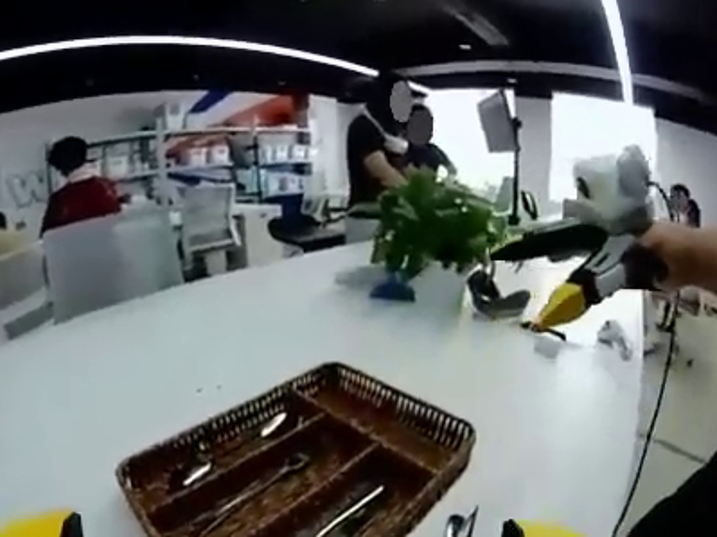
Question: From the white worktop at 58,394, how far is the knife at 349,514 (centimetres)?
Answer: approximately 54.9 cm

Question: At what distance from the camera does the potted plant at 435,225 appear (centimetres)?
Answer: approximately 80.3 cm

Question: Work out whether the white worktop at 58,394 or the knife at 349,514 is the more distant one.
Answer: the white worktop

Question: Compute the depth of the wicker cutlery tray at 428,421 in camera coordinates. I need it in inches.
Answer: approximately 17.9 in

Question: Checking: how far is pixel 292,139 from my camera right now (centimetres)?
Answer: approximately 543.2 cm

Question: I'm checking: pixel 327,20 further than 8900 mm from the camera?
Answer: no

